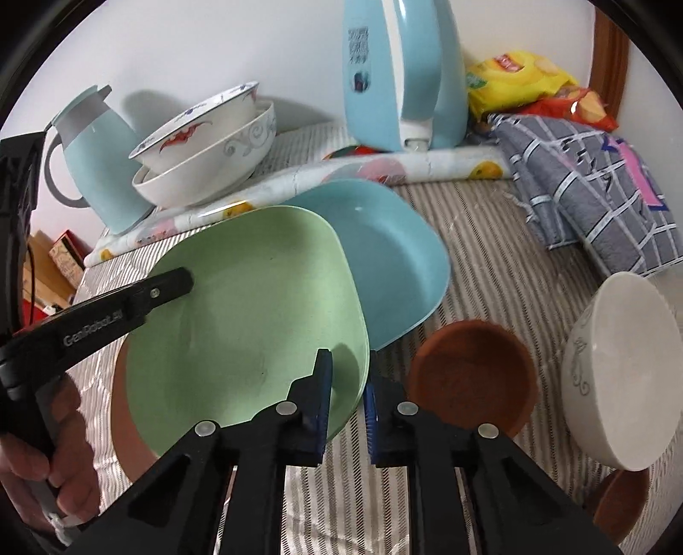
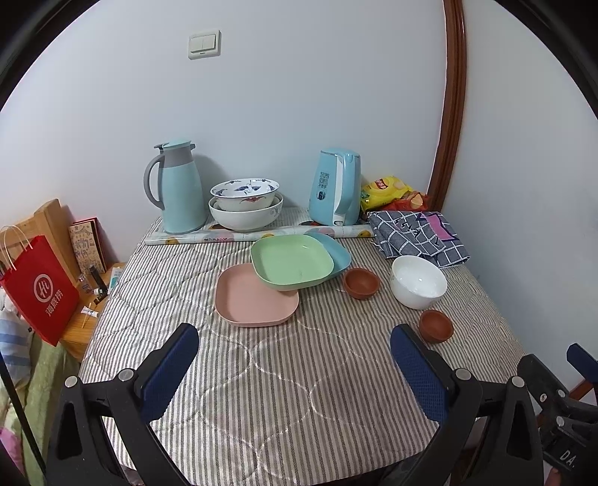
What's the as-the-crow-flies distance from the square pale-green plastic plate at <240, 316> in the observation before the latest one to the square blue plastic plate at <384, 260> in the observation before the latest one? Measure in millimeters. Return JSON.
{"result_mm": 107}
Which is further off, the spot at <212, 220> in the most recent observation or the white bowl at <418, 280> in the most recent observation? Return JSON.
{"result": "spot at <212, 220> in the most recent observation"}
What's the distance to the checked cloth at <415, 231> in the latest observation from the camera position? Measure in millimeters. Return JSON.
{"result_mm": 553}
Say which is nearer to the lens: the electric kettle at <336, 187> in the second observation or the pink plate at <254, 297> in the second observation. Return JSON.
{"result": "pink plate"}
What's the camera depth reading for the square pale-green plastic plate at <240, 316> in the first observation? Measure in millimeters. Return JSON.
{"result_mm": 157}
